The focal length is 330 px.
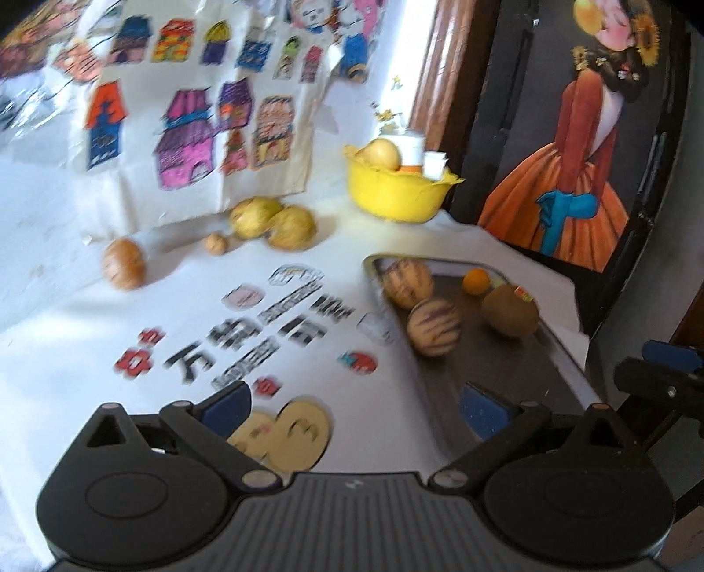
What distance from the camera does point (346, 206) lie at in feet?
1.843

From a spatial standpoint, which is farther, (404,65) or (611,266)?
(611,266)

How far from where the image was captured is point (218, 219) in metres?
0.379

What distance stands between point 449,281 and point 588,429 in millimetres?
347

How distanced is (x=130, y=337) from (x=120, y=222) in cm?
11.7

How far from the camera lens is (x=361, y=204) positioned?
1.758 ft

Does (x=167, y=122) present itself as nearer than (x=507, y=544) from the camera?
No

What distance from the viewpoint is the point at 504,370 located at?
0.932 ft

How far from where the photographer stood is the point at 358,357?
0.265 meters

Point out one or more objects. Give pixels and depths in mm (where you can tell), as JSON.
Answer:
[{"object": "loose striped oval fruit", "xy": [123, 263], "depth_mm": 242}, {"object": "white table", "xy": [66, 352]}]

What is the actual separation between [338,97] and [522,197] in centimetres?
62.1

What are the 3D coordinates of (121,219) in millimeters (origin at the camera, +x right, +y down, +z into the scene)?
(-223, -81, 248)

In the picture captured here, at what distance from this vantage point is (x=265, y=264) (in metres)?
0.355

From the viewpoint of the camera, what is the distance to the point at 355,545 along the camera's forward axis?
41 mm

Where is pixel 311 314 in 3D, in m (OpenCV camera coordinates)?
(-0.039, 0.009, 0.299)

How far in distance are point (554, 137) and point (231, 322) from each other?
93.9cm

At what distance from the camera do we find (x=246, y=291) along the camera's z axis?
1.005 ft
